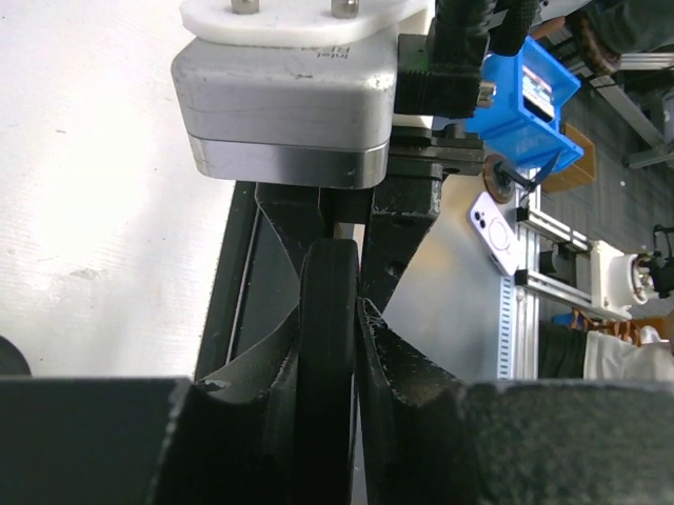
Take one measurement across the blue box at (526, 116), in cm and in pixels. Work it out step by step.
True size ≈ 18.5 cm
Opposite edges: (500, 153), (563, 68)
Apparent size = √((563 - 500)² + (153 - 68)²) = 106 px
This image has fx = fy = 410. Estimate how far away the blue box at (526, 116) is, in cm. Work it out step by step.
Depth = focal length × true size / apparent size = 410 × 18.5 / 106 = 71.6 cm
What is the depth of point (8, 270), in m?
0.335
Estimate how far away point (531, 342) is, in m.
0.765
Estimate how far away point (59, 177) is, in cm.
36.4
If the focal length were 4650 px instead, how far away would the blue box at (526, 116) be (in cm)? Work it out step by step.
Depth = focal length × true size / apparent size = 4650 × 18.5 / 106 = 811.6 cm
